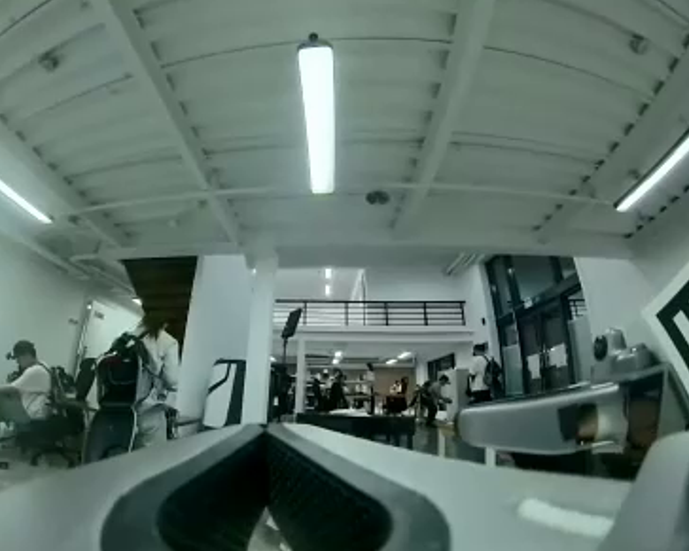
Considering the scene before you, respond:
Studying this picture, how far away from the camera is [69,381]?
1.74m

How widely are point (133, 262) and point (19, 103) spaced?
103.39 inches

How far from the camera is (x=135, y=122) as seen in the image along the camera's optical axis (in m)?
1.62

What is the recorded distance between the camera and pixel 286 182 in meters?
2.55

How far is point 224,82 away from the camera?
153.4cm

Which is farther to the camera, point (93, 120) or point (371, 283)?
point (371, 283)

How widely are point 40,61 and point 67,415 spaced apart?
3.09 meters

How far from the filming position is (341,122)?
78.15 inches

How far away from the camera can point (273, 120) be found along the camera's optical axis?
6.206 feet

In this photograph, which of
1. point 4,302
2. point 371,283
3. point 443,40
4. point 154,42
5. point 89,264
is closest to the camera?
point 154,42

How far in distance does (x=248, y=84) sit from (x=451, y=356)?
6.86 m

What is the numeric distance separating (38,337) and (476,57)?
5.48 metres

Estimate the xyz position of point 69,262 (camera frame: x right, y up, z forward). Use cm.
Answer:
(-391.6, 21.8, 288.0)

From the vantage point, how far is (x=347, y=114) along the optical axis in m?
1.92

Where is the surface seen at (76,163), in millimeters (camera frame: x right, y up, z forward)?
(-2417, 1108, 1799)

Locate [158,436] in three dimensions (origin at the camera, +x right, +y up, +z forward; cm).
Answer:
(-104.2, -97.8, 129.7)

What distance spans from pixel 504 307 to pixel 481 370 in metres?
2.62

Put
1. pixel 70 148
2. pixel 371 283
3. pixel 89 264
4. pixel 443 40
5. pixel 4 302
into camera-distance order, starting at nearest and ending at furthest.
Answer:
pixel 443 40, pixel 70 148, pixel 4 302, pixel 89 264, pixel 371 283

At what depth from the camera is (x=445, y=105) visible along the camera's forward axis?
5.733 feet

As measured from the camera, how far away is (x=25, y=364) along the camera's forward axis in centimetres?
148.3

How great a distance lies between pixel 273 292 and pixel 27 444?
2928 millimetres

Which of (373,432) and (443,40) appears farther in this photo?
(373,432)
